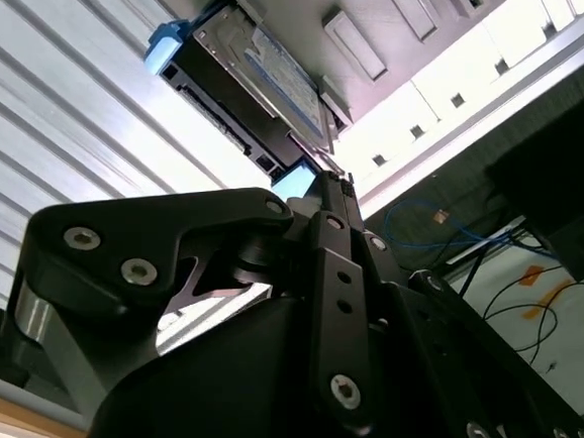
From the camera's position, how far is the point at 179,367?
64 millimetres

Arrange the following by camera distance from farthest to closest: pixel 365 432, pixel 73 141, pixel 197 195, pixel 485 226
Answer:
pixel 485 226 → pixel 73 141 → pixel 197 195 → pixel 365 432

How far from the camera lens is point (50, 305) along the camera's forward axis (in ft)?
0.241

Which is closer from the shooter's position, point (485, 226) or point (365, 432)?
point (365, 432)

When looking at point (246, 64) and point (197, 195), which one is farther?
point (246, 64)

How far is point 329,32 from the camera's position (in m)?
0.279

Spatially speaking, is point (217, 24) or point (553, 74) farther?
point (553, 74)

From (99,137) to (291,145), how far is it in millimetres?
230

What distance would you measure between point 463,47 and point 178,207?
0.941ft

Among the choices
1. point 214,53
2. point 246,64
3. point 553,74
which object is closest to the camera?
point 214,53

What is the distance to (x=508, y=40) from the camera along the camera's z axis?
0.296 meters

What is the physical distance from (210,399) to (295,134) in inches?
5.32

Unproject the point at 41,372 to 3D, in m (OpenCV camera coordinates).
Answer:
(-0.053, 0.033, 0.085)

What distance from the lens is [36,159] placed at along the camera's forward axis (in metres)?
0.350

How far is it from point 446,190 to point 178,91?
1246 mm

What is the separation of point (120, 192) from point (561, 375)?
6.480ft

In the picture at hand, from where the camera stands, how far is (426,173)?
1.170ft

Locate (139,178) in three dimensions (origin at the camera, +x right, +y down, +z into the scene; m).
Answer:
(-0.136, -0.037, 0.361)

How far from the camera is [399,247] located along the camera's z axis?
1.417m

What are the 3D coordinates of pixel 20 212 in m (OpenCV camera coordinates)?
(-0.254, -0.006, 0.378)

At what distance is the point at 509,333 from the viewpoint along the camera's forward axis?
4.950 ft

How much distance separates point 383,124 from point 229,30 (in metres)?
0.175

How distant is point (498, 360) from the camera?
95 mm
